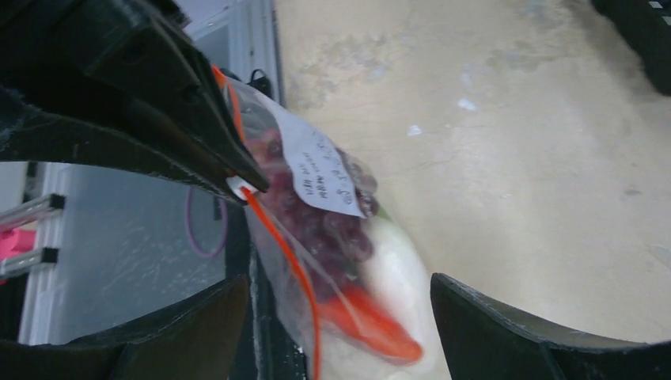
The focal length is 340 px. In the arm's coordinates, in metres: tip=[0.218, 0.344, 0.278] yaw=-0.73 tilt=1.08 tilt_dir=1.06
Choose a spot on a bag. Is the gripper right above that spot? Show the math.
Bag: at (348, 276)
Going straight down, the gripper lands at: (395, 287)
Error right in the picture ≈ -0.034 m
Error up in the picture ≈ 0.008 m
Picture right, in the arm's axes = (cos(yaw), sin(yaw)) = (cos(-0.73), sin(-0.73)) = (0.745, -0.667)
Picture up, in the arm's axes = (-sin(yaw), cos(yaw)) = (0.667, 0.745)
Move = error right * picture right + error up * picture up = -0.034 * (0.745, -0.667) + 0.008 * (0.667, 0.745) = (-0.020, 0.029) m
Goal = tip + move = (0.218, 0.344) + (-0.020, 0.029) = (0.198, 0.373) m
Length of the move = sqrt((-0.020)^2 + 0.029^2) = 0.035 m
Lined up (within 0.02 m)? 0.035 >= 0.02, so no
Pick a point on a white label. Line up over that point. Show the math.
White label: at (322, 181)
Going straight down, the gripper lands at: (395, 287)
Error right in the picture ≈ -0.034 m
Error up in the picture ≈ 0.068 m
Picture right, in the arm's axes = (cos(yaw), sin(yaw)) = (cos(-0.73), sin(-0.73)) = (0.745, -0.667)
Picture up, in the arm's axes = (-sin(yaw), cos(yaw)) = (0.667, 0.745)
Move = error right * picture right + error up * picture up = -0.034 * (0.745, -0.667) + 0.068 * (0.667, 0.745) = (0.020, 0.073) m
Goal = tip + move = (0.218, 0.344) + (0.020, 0.073) = (0.238, 0.417) m
Length of the move = sqrt(0.020^2 + 0.073^2) = 0.076 m
Already lined up (within 0.02 m)? 0.076 >= 0.02, so no
